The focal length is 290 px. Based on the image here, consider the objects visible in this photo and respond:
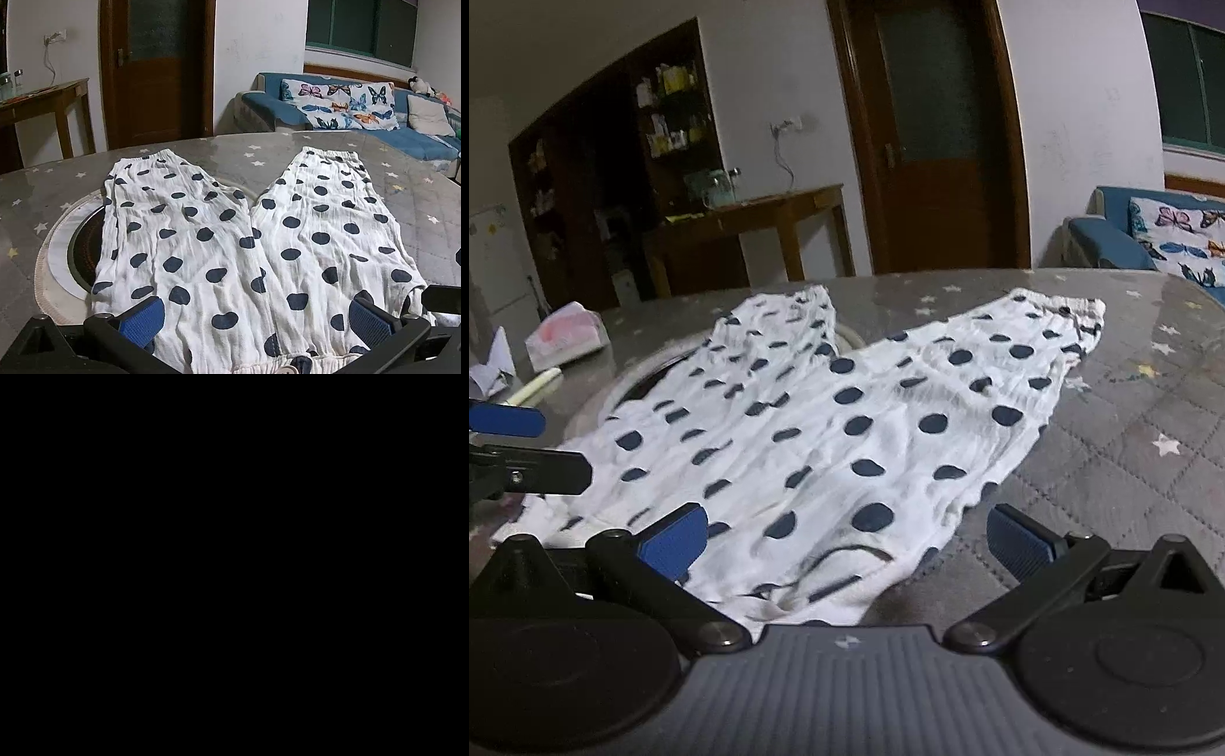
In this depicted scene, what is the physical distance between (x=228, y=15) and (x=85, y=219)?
6.857ft

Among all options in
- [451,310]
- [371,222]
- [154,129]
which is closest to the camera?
[451,310]

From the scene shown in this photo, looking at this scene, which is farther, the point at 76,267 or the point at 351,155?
the point at 351,155

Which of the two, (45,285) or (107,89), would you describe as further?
(107,89)

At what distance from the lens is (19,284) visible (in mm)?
249

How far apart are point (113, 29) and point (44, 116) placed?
2.736 ft

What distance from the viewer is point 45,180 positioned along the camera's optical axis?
1.601 feet

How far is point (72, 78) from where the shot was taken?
6.067ft

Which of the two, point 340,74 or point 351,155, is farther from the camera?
point 340,74

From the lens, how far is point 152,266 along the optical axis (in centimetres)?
27.3

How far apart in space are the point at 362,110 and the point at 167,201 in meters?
2.297

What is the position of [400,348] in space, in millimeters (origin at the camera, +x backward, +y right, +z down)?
(-60, 46, 43)

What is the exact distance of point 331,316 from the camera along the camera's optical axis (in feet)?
0.679

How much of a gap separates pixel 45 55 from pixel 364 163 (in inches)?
89.34

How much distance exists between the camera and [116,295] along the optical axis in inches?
9.03

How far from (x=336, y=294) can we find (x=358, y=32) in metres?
3.577

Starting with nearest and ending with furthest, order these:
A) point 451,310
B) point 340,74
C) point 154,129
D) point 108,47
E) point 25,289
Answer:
point 451,310 → point 25,289 → point 108,47 → point 154,129 → point 340,74

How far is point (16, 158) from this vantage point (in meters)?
1.908

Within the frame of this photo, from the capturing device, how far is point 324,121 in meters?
2.016

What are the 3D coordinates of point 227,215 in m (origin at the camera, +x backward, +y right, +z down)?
(-0.355, -0.005, 0.035)

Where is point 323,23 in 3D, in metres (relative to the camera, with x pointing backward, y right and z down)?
(-2.752, 0.978, -1.875)

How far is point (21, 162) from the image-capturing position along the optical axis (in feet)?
6.408

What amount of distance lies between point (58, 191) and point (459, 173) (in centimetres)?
285.2
